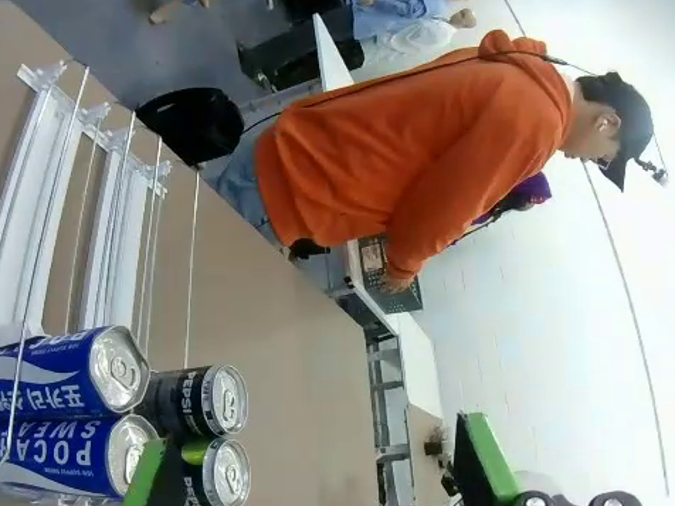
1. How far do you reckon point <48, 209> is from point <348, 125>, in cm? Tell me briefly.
The direct distance between point <48, 209> and point <348, 125> works out to 66.7 cm.
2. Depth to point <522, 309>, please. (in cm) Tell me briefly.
From the lens, point <522, 309> is about 447.0 cm away.
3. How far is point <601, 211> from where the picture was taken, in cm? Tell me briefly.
The z-distance from the camera to point <601, 211> is 465.7 cm.
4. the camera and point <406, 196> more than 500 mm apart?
yep
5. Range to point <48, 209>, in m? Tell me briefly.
The camera is separated from point <48, 209> by 0.417 m.
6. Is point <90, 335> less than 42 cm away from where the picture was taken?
yep
